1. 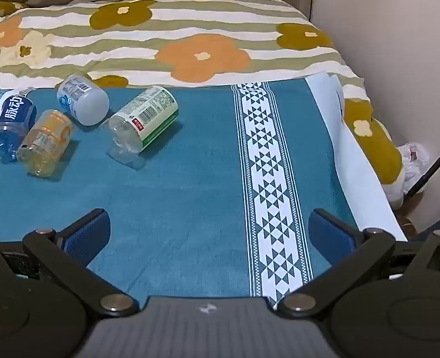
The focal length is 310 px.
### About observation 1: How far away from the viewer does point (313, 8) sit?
Point (313, 8) lies at roughly 130.9 cm from the camera.

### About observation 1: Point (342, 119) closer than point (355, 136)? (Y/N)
Y

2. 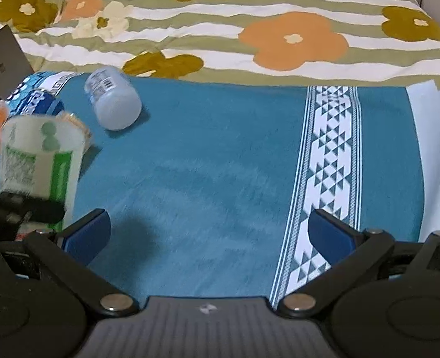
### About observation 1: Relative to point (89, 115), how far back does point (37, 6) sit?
The front-to-back separation from point (89, 115) back to point (37, 6) is 84.5 cm.

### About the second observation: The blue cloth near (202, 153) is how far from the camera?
The z-distance from the camera to the blue cloth near (202, 153) is 34.4 cm.

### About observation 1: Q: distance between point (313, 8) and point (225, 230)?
The estimated distance from point (225, 230) to point (313, 8) is 137.8 cm.

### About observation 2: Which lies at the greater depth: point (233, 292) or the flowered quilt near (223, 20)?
From the camera's viewpoint, the farther of point (233, 292) and the flowered quilt near (223, 20) is the flowered quilt near (223, 20).

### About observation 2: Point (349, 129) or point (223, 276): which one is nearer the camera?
Between point (349, 129) and point (223, 276), the one more in the foreground is point (223, 276).

